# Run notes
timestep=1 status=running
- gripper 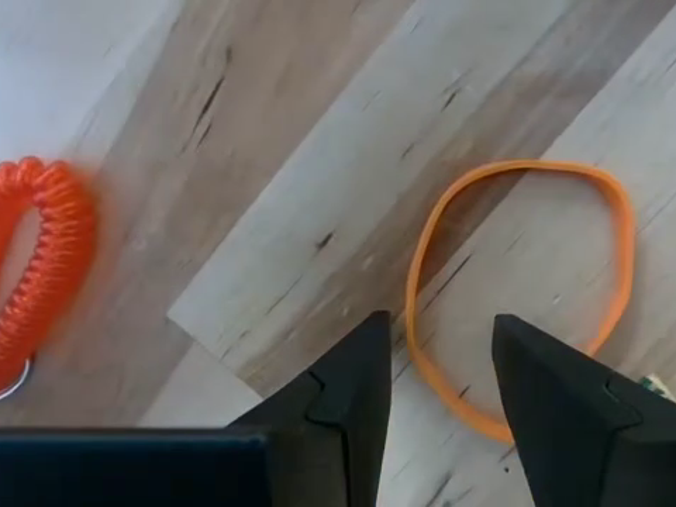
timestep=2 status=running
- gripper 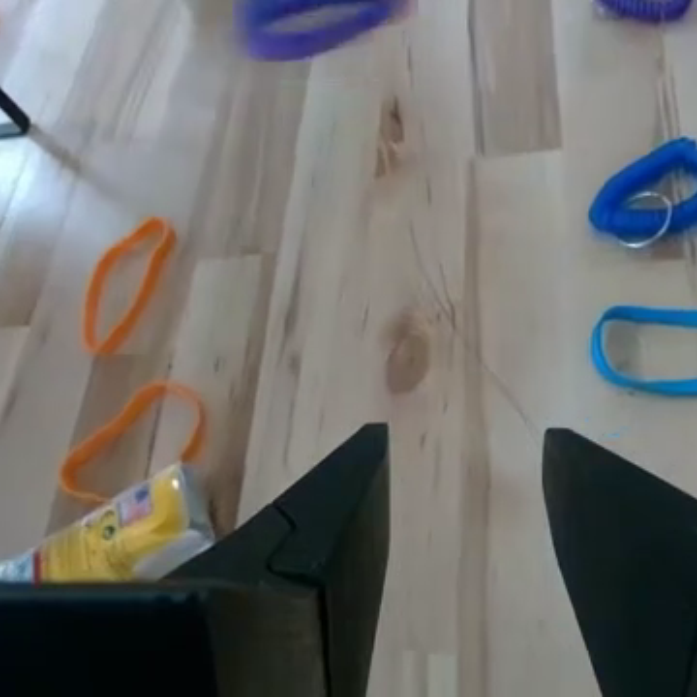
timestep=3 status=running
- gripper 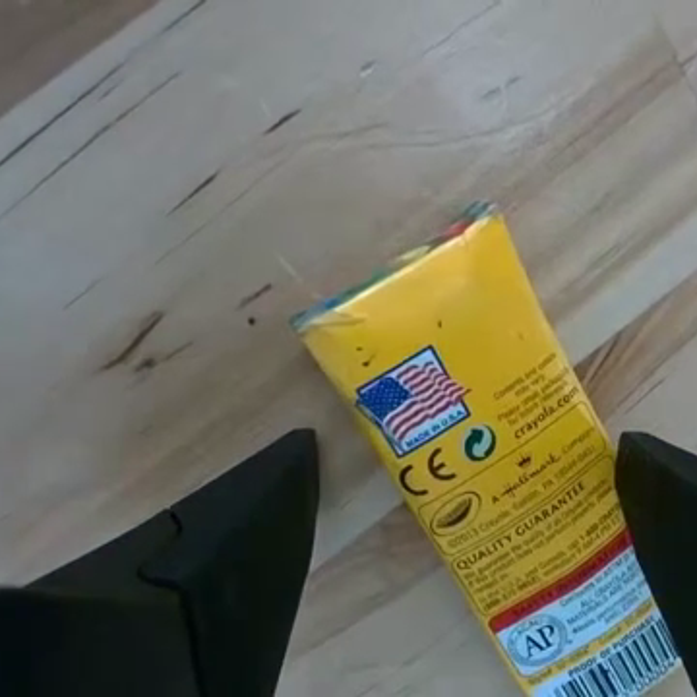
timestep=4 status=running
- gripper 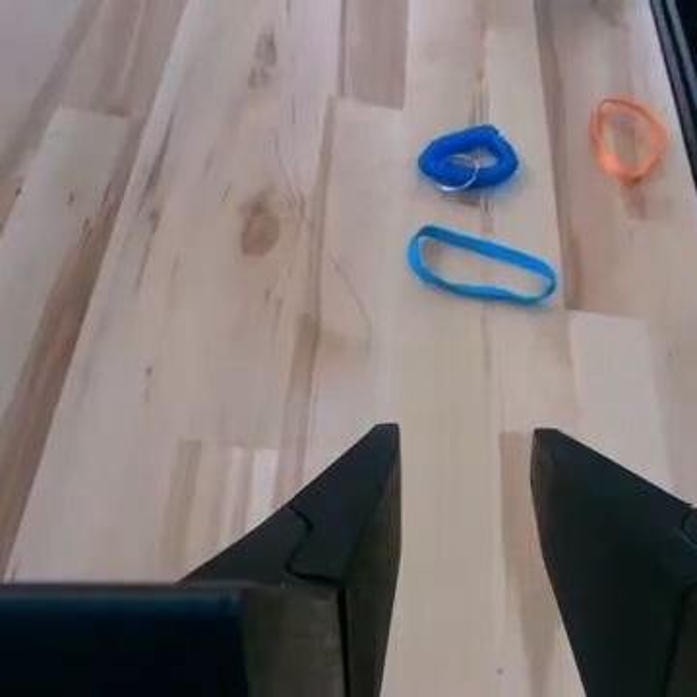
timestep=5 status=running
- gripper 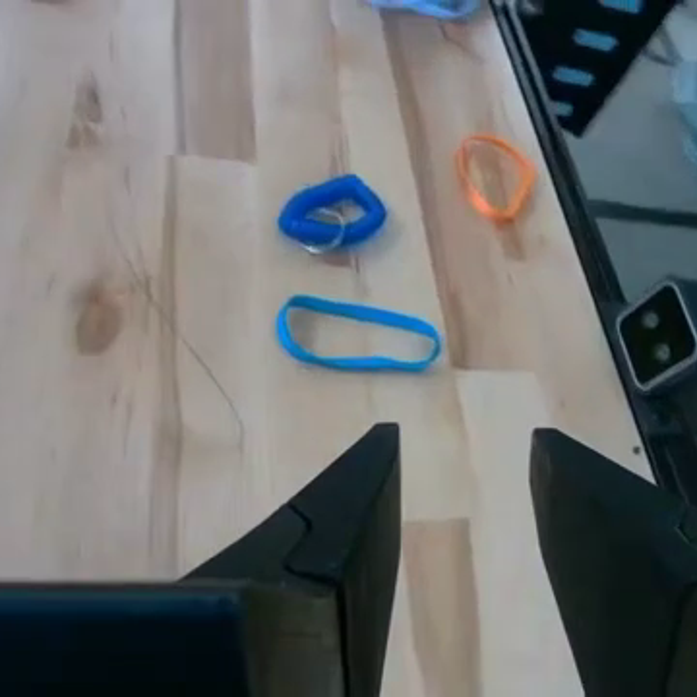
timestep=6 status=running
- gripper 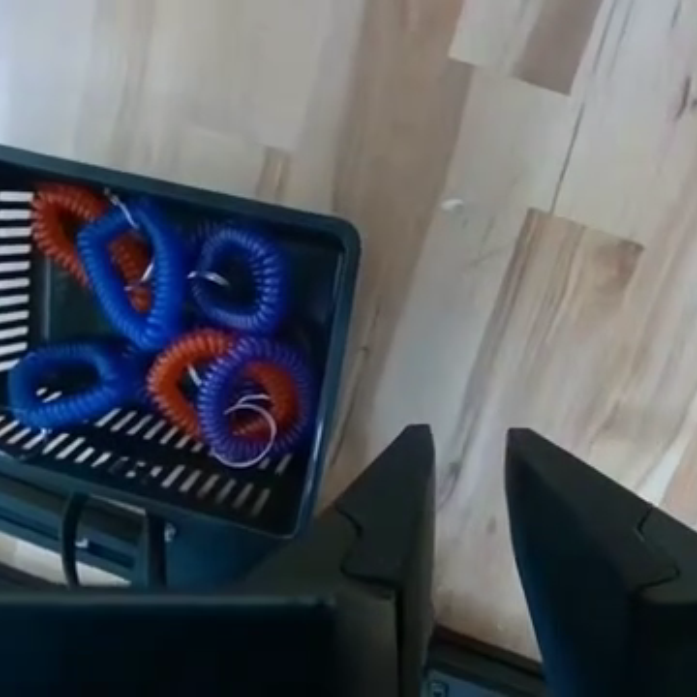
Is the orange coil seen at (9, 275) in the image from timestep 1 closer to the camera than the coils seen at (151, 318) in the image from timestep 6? Yes.
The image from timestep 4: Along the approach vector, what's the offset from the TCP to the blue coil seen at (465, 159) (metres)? About 0.270 metres.
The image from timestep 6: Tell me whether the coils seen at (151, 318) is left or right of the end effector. Left.
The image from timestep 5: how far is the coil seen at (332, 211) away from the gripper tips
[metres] About 0.237 metres.
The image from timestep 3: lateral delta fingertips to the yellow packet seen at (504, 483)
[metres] 0.005 metres right.
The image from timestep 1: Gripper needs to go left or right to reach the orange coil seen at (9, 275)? Left.
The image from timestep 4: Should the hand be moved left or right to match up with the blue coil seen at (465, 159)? Right.
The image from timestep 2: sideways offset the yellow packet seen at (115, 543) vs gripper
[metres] 0.117 metres left.
